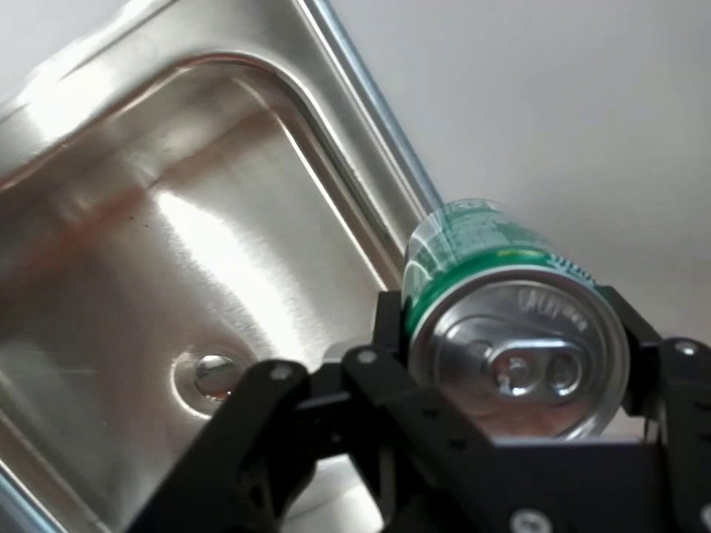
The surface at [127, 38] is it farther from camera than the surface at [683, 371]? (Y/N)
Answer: Y
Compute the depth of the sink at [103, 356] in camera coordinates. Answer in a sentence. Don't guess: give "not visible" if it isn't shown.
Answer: The camera sees the sink at [103, 356] at a depth of 16.6 inches.
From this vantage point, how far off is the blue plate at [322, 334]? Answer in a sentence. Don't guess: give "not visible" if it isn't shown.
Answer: not visible
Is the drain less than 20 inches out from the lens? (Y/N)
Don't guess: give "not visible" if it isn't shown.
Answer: Y
